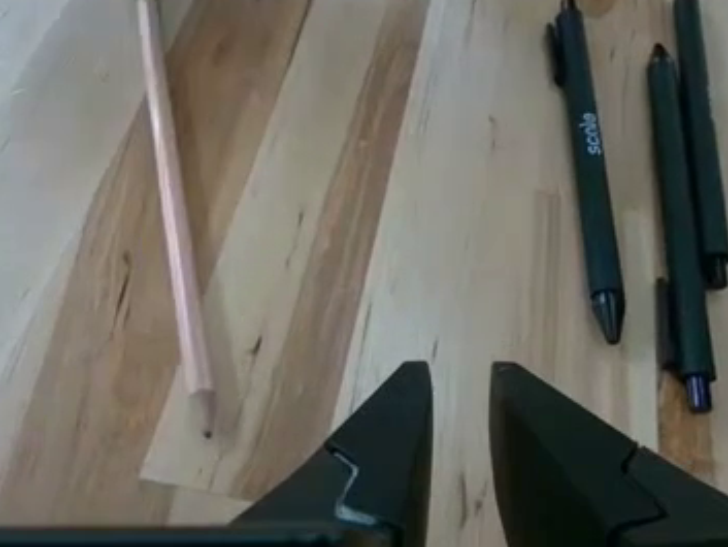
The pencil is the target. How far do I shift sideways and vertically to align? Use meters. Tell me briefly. It needs 0.083 m left and 0.010 m up.
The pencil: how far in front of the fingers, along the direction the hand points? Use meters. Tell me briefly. Approx. 0.106 m.
